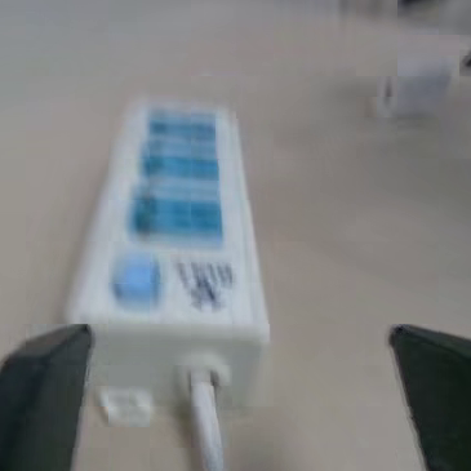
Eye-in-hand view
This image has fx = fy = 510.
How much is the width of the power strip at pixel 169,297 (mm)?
About 60 millimetres, judging by the image.
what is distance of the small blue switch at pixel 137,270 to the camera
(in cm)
Roughly 15.5 centimetres.
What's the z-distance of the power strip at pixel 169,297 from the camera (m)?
Around 0.151 metres.
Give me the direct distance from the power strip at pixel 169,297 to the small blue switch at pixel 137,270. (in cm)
I'd say 1.4 centimetres.
